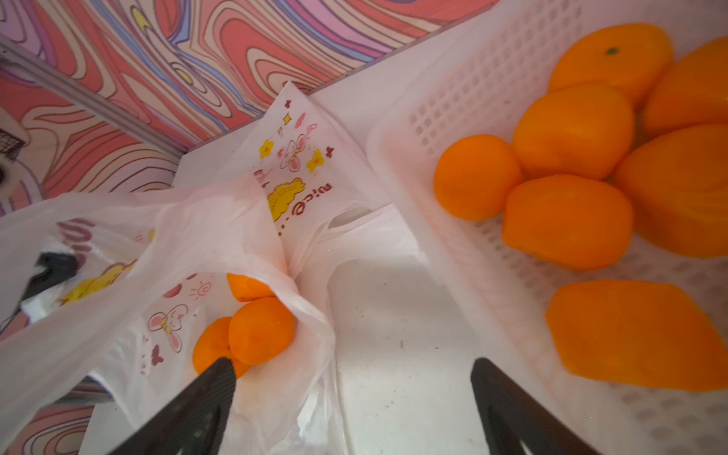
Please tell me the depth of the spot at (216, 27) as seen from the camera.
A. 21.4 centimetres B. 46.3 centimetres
B.
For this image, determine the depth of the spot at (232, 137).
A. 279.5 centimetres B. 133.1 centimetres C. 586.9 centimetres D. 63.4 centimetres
D.
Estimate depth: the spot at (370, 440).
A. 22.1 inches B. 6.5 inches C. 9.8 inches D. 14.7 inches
C.
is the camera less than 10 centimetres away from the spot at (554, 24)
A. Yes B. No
B.
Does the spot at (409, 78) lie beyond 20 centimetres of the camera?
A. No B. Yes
B.
